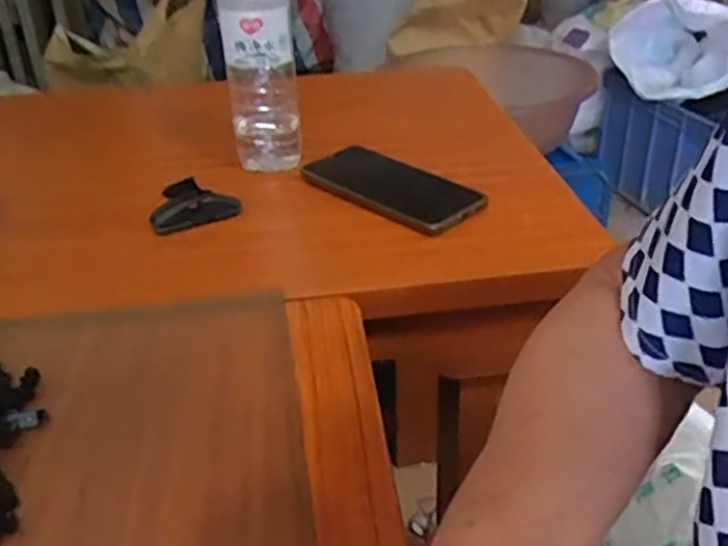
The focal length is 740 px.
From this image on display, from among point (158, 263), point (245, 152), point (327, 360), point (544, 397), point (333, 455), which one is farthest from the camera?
point (245, 152)

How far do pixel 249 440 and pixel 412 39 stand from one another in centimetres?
166.9

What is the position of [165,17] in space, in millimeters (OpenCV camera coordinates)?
(-464, -599, 1736)

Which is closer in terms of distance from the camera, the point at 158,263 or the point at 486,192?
the point at 158,263

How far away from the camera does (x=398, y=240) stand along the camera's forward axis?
1.930 feet

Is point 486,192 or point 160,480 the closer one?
point 160,480

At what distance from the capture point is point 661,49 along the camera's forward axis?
2026mm

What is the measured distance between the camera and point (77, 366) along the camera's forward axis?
0.47 m

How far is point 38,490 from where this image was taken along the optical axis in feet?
1.26

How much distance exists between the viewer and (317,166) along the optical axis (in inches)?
27.34

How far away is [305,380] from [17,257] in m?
0.29

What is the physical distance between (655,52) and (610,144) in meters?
0.31

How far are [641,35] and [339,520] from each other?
185.5cm

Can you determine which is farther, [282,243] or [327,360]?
[282,243]

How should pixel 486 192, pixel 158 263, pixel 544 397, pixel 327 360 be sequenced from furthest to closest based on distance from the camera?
pixel 486 192 → pixel 158 263 → pixel 327 360 → pixel 544 397

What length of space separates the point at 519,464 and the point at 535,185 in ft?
1.42

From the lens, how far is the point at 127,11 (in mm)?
2638

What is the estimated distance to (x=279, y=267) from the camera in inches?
22.08

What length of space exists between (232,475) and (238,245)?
0.24 meters

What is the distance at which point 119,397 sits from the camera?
0.45 meters

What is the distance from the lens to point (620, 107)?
1938 mm

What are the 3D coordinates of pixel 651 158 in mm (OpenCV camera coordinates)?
(709, -283, 1816)

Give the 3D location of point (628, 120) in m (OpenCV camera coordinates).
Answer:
(0.689, -0.396, 1.916)
